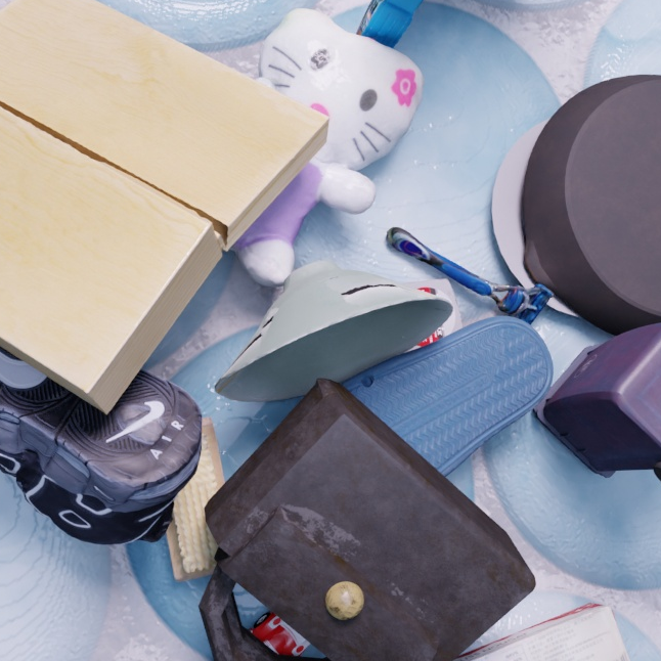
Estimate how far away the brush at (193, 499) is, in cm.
69.4
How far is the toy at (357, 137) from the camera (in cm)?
71.4
